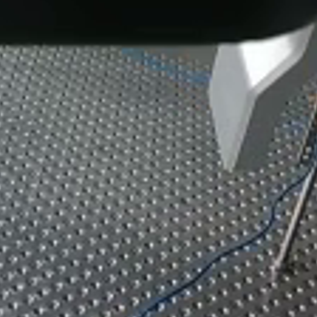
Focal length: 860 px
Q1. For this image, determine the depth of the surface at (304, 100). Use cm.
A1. 98.9 centimeters

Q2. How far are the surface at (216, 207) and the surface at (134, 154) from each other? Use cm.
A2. 10.0 centimeters

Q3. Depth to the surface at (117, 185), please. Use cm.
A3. 79.7 centimeters

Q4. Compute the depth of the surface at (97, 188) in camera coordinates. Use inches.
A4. 31.1 inches

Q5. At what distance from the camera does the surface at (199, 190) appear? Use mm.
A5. 816 millimeters

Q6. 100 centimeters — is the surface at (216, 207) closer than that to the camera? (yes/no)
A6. Yes

